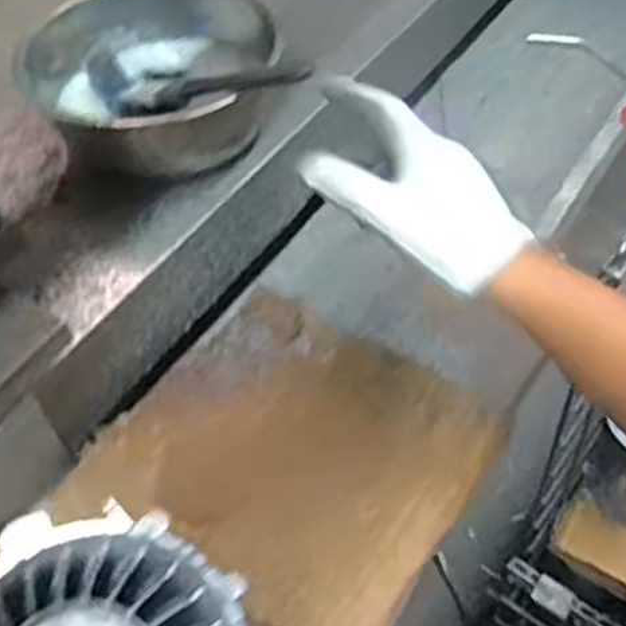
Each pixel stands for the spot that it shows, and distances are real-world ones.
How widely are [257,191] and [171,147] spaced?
0.268ft

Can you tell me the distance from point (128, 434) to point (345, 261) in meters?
0.189

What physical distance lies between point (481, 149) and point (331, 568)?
0.475 meters

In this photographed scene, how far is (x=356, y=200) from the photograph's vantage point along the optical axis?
0.425 meters

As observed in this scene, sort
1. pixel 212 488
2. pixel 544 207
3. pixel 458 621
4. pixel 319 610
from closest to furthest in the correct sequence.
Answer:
pixel 319 610, pixel 212 488, pixel 544 207, pixel 458 621

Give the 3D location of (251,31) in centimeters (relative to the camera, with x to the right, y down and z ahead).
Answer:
(-4.7, -21.7, 62.3)

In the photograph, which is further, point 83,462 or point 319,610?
point 83,462

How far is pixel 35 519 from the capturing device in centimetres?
26.5

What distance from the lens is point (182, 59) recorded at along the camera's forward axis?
2.159 ft

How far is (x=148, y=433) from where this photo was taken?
0.544 m

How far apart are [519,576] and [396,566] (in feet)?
1.286

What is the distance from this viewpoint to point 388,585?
0.461m

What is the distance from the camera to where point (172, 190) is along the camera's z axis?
61.7cm

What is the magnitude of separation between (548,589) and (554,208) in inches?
14.18

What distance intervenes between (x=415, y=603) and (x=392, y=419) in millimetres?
852

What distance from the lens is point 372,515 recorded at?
487 mm

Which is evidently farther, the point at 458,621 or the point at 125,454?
the point at 458,621

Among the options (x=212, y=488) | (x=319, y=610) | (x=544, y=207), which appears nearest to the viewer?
(x=319, y=610)

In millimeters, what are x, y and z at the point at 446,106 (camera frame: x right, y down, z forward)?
(142, -219, 851)

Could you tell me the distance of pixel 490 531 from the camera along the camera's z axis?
1336 millimetres

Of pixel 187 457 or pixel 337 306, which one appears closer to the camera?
pixel 187 457

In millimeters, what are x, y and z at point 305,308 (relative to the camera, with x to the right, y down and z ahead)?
(-4, -4, 594)

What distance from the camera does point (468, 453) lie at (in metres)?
0.502
